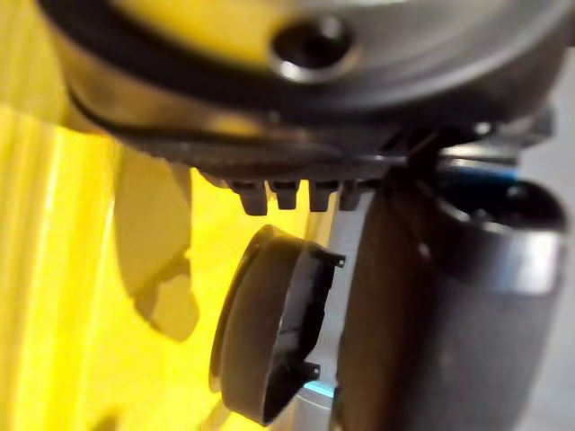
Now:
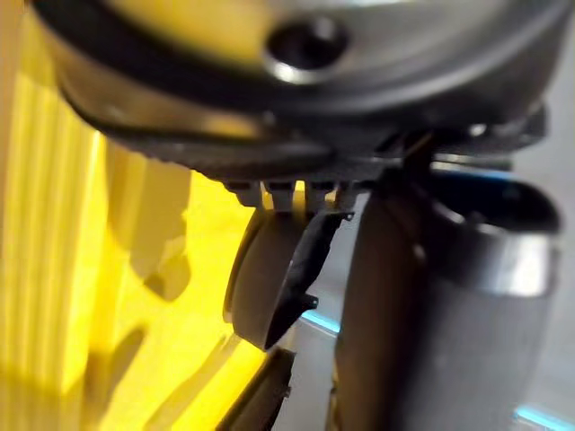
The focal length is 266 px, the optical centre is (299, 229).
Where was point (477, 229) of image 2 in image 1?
on the gripper
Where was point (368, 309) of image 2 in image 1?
on the gripper
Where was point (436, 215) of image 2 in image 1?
on the gripper
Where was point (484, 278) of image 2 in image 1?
moved
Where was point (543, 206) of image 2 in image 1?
on the gripper
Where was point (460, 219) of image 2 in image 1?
on the gripper
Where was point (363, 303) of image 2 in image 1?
on the gripper
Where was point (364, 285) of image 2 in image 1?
on the gripper
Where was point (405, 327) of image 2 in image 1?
on the gripper
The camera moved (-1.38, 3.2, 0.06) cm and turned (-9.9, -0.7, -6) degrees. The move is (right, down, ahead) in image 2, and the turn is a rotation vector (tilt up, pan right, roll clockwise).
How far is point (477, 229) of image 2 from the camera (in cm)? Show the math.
Match in image 1: it moves with the camera, so can't triangulate
Estimated depth ≈ 4.1 cm
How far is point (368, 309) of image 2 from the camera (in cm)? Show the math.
Match in image 1: it moves with the camera, so can't triangulate
Estimated depth ≈ 5.9 cm
